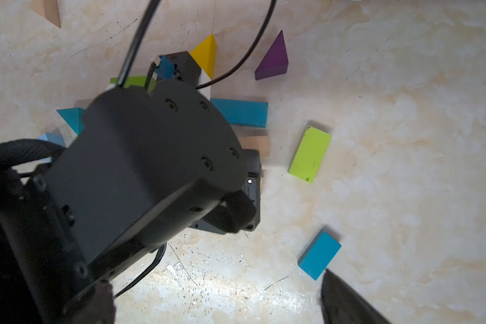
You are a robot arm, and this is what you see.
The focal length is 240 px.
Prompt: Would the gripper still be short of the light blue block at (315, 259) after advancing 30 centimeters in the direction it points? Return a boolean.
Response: False

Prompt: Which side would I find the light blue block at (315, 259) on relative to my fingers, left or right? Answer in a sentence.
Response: Relative to my fingers, the light blue block at (315, 259) is on my right.

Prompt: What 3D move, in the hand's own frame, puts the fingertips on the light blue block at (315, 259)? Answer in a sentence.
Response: Move the gripper 11.4 centimeters to the right, 14.4 centimeters down and 14.4 centimeters forward.

